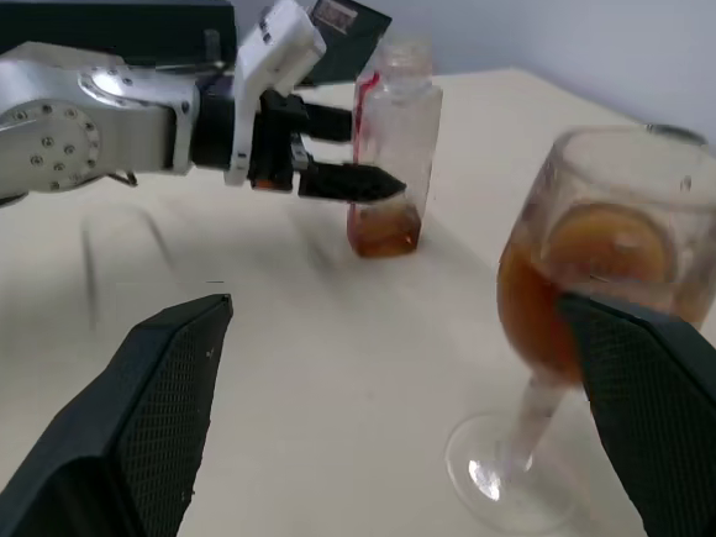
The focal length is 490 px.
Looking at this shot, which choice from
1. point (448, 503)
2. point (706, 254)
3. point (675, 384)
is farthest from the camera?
point (448, 503)

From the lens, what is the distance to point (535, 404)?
0.21 metres

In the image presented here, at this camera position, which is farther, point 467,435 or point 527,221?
point 467,435

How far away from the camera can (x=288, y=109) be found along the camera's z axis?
12.39 inches

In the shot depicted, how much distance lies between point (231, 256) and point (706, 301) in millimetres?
307

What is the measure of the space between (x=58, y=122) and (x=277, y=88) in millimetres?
128

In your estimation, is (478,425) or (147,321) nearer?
(147,321)

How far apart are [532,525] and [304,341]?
0.532ft

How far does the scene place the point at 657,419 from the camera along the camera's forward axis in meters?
0.07

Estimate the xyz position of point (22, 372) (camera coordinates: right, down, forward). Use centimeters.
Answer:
(-19.8, 6.1, 28.1)

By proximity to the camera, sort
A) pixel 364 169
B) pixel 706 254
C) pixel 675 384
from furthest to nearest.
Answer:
pixel 364 169 → pixel 706 254 → pixel 675 384

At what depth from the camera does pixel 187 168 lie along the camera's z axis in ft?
1.05

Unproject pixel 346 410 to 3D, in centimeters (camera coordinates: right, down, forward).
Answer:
(-0.7, 8.0, 27.6)

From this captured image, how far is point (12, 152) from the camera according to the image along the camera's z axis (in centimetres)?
25.8

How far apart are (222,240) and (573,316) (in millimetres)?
338

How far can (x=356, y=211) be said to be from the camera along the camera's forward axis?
0.37 meters

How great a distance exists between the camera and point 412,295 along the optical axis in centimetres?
35.9

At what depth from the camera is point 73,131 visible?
0.882 ft

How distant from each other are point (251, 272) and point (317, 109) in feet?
0.42

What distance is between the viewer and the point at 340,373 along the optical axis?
297 mm

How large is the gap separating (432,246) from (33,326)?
29.7 centimetres

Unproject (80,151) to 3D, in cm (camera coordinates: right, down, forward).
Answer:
(-16.1, -6.8, 27.7)

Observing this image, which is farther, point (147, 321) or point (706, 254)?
point (706, 254)
